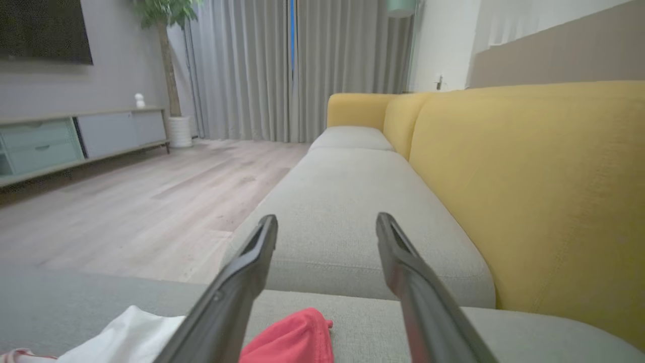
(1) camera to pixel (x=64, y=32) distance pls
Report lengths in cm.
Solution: 178 centimetres
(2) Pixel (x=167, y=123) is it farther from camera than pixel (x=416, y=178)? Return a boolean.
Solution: true
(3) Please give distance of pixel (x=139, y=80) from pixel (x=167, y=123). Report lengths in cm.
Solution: 51 centimetres
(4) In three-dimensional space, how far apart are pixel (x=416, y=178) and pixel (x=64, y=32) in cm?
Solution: 279 centimetres
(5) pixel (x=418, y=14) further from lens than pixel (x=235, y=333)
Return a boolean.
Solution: true
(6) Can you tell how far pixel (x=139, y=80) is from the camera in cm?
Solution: 263 centimetres
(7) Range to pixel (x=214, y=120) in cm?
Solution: 359 centimetres
